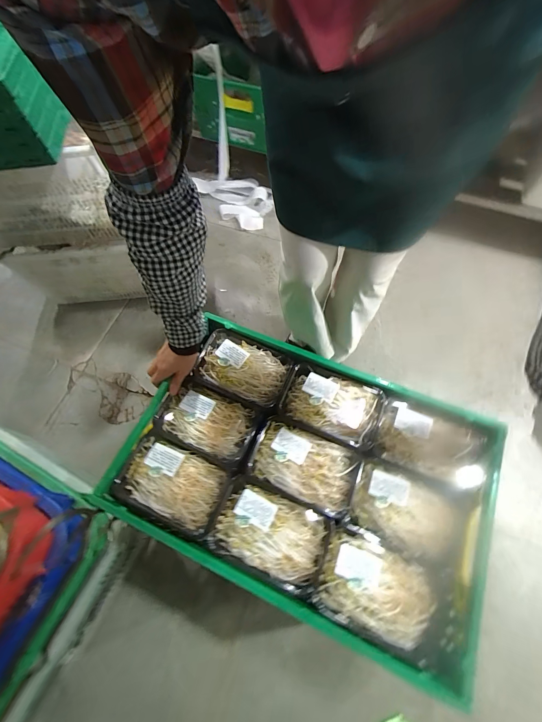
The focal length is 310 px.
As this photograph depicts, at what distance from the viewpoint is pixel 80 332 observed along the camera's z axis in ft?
3.948

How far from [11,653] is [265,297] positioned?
1.084m

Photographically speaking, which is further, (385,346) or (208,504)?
(385,346)

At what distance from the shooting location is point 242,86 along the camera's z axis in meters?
1.118

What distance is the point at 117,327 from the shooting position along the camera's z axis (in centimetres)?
124.0

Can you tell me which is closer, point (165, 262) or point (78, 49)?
point (78, 49)

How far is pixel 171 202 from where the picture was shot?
35.4 centimetres

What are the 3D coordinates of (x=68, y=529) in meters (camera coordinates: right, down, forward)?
(-0.311, 0.260, 0.470)

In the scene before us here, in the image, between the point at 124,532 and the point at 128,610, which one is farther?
the point at 128,610

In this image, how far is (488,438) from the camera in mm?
519

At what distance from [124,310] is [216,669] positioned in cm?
120.0

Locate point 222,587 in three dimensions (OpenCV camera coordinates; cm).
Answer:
(-13.3, 62.7, 84.7)

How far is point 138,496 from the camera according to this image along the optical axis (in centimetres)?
53.3

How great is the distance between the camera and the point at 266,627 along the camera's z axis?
2.571 ft

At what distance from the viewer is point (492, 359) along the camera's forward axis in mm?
1057

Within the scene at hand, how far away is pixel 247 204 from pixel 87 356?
3.156 ft

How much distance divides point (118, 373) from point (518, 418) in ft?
4.470

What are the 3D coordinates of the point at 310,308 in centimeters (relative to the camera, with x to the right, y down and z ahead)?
(8.9, -11.9, 69.5)

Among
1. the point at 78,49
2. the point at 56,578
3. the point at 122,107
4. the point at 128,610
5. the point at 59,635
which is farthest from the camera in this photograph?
the point at 128,610

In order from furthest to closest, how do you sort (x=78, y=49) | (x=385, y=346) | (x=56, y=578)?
(x=385, y=346)
(x=56, y=578)
(x=78, y=49)

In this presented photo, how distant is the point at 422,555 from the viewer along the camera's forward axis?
1.551ft

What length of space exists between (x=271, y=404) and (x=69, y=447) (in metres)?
0.838

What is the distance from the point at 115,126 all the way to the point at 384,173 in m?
0.331
